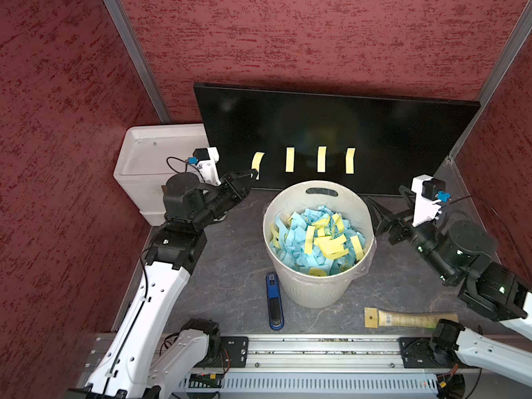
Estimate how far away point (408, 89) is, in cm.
103.7
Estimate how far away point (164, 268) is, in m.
0.470
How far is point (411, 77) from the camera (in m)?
0.997
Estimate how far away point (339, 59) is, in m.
0.944
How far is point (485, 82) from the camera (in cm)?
100.8
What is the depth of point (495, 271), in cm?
46.8
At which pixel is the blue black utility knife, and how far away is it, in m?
(273, 289), 0.830 m
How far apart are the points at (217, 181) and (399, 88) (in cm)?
76.2
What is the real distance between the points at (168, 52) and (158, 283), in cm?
77.9
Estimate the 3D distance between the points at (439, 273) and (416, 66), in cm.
73.6
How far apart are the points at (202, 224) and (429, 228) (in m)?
0.433
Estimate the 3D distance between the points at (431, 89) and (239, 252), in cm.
89.1
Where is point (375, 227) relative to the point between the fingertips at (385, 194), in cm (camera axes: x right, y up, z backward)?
-3.2, -6.3, 4.7
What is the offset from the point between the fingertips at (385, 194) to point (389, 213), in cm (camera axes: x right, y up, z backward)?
-1.5, -3.1, 8.5
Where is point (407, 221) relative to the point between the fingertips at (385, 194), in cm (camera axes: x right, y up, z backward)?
1.5, -4.3, 9.3
